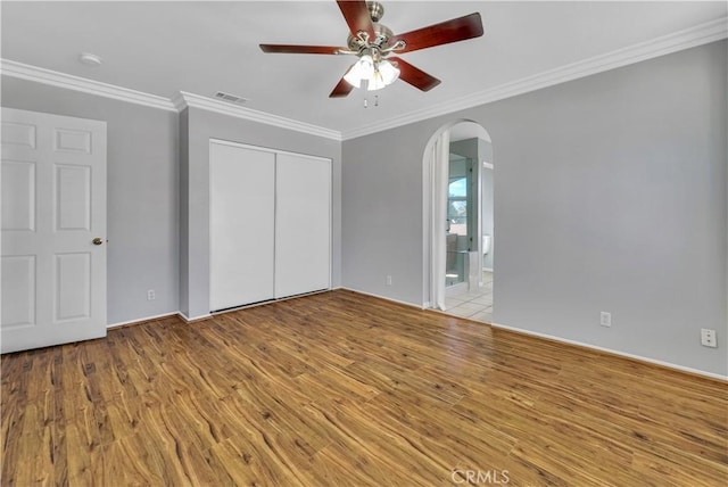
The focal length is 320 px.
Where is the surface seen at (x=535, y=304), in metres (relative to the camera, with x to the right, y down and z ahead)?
(1.65, 0.59, 3.10)

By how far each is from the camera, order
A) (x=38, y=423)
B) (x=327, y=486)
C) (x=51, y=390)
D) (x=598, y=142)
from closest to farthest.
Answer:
(x=327, y=486)
(x=38, y=423)
(x=51, y=390)
(x=598, y=142)

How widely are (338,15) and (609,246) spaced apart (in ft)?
8.96

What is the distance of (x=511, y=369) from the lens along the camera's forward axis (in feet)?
8.00

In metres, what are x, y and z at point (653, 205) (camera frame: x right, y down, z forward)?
(2.23, -0.29, 2.47)

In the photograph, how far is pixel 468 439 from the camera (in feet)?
5.48

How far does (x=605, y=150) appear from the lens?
2666mm

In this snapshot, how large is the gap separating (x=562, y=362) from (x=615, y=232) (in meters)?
1.15

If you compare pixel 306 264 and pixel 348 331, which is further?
pixel 306 264

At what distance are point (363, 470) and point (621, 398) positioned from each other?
1.73 metres

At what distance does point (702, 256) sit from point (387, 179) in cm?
313

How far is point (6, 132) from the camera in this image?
8.63 ft

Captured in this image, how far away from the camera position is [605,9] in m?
2.03

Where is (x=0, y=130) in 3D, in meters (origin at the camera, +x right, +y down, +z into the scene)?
(-2.95, -0.92, 2.61)

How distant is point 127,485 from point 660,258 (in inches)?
141

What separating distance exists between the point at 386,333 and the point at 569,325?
1.67 metres

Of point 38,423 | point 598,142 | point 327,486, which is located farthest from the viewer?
point 598,142

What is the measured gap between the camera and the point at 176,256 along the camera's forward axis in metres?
3.75

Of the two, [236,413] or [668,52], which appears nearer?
[236,413]

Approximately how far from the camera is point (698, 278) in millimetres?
2316

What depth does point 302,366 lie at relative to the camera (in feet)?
8.18

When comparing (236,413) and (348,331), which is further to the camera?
(348,331)

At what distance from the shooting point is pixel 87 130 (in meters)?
2.94
